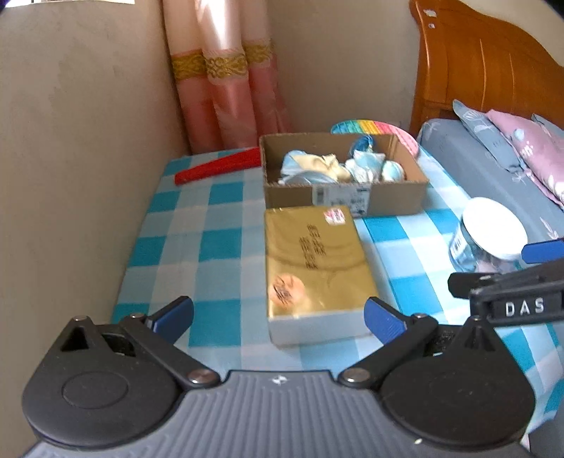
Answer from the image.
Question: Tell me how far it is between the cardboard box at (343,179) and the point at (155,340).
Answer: Approximately 297 mm

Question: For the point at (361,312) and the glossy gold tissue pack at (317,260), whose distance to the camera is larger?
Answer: The glossy gold tissue pack at (317,260)

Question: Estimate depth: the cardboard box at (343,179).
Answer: Approximately 323 mm

